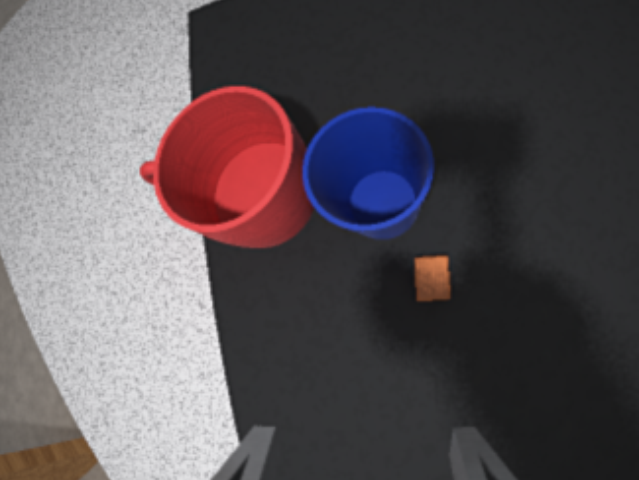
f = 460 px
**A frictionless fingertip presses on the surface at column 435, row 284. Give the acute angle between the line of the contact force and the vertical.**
about 0 deg

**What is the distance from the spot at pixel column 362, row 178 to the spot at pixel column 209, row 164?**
about 11.6 centimetres

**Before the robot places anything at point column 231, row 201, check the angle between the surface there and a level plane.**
about 0 deg

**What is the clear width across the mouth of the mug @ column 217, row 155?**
about 8.8 centimetres

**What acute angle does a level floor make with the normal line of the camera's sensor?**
about 71 deg

